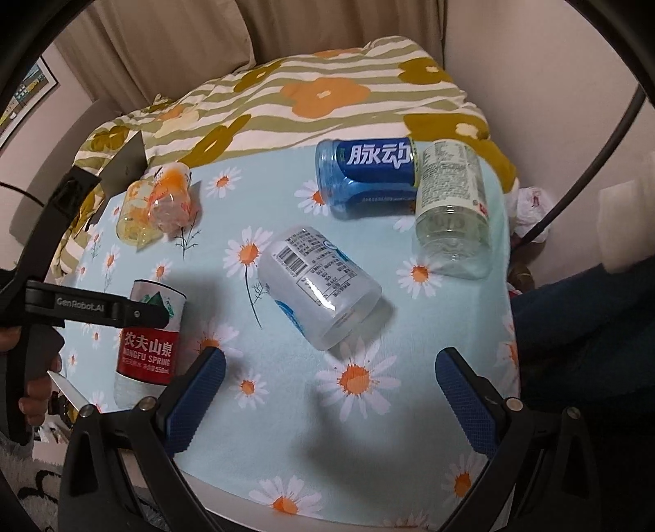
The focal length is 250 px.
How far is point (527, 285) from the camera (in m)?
0.559
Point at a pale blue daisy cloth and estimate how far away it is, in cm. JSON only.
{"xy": [369, 450], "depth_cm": 15.5}
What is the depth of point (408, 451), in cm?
14.9
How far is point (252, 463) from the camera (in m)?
0.162
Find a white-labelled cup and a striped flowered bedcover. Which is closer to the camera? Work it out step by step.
White-labelled cup: pixel (319, 287), depth: about 15.0 cm
Striped flowered bedcover: pixel (328, 94), depth: about 65.0 cm
Compare the depths: 15.0 < 65.0
Answer: white-labelled cup
